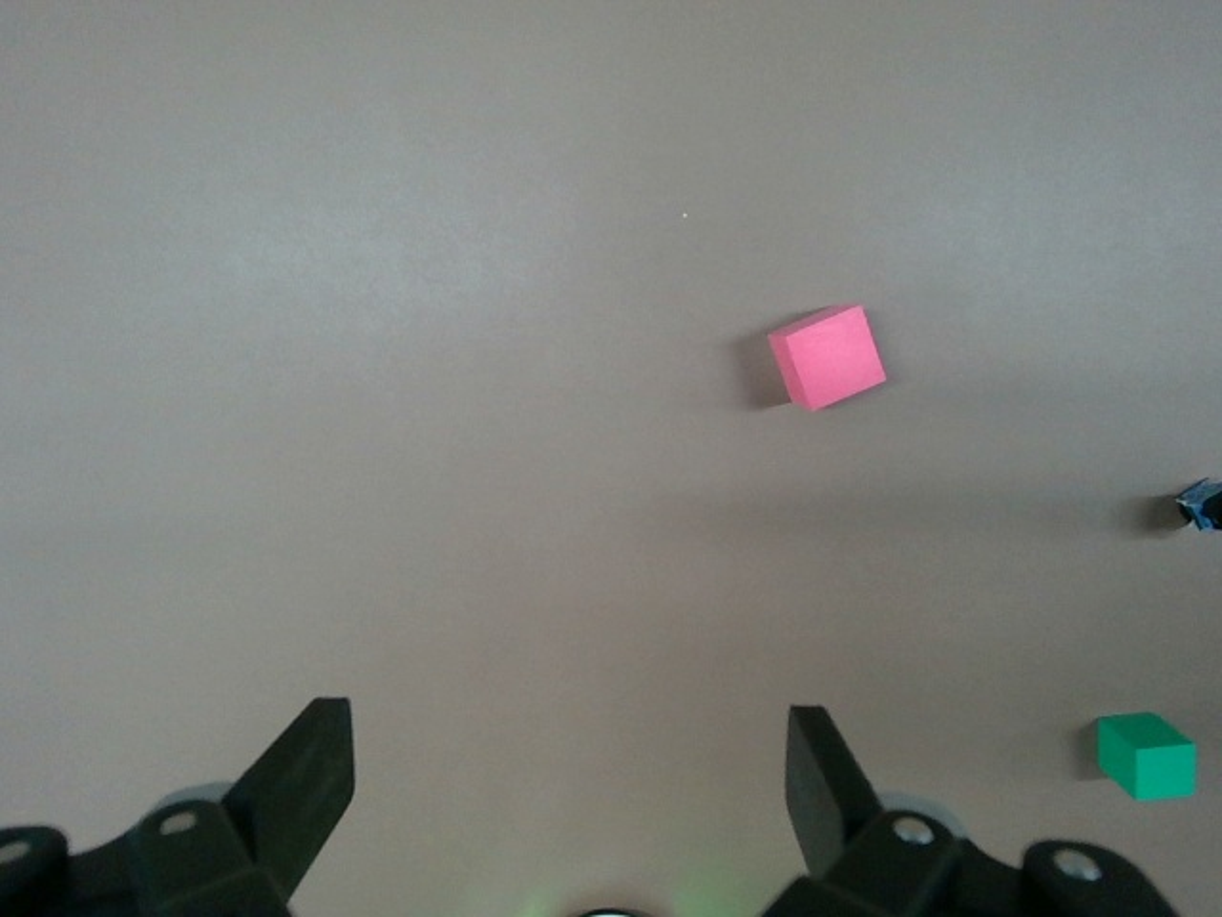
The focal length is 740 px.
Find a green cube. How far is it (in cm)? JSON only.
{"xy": [1148, 755], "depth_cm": 61.5}
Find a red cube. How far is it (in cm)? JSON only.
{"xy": [829, 360], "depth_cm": 53.6}
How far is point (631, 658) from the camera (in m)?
0.65
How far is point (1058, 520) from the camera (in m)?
0.62
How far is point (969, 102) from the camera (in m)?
0.56
